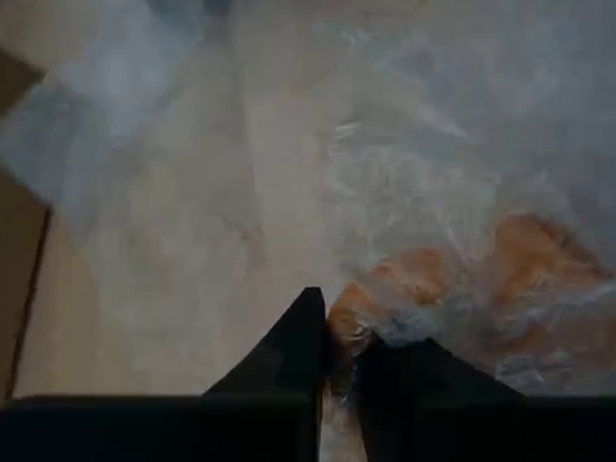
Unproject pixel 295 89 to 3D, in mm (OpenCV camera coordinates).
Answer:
(-7, -80, 234)

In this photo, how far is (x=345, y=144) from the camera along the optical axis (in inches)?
8.38

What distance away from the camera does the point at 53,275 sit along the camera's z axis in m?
0.280

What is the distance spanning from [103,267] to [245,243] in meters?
0.108

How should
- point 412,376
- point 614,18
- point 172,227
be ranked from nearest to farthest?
point 412,376 → point 614,18 → point 172,227

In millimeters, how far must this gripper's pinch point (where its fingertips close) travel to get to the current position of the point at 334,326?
20

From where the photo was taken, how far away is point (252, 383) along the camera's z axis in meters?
0.060

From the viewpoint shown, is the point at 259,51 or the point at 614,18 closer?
the point at 614,18

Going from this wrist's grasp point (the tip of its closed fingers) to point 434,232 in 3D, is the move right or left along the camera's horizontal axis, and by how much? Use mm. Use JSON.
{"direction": "right", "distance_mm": 48}

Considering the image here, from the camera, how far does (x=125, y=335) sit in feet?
0.792

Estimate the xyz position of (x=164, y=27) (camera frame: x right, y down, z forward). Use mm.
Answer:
(-102, -145, 293)

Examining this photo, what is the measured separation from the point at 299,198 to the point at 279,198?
12 millimetres

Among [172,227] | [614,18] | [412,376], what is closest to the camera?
[412,376]

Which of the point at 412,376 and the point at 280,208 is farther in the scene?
the point at 280,208

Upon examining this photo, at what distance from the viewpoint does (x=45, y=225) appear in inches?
11.63

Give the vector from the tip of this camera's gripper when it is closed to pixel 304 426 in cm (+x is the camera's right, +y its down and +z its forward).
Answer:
(-0.6, -0.4, -7.5)

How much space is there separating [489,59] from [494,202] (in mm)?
70

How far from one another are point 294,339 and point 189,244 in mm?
176

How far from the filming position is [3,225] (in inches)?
10.41

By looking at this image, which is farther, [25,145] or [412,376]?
[25,145]

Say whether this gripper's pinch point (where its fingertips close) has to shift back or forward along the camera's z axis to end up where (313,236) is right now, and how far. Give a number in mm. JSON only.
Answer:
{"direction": "forward", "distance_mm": 97}

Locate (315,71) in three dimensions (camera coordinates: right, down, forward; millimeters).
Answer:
(4, -89, 232)

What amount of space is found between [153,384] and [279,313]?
86 millimetres

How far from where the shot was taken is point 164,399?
3.4 cm

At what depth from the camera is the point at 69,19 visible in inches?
13.59

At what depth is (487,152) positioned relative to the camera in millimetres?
185

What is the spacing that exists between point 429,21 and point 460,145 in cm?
7.1
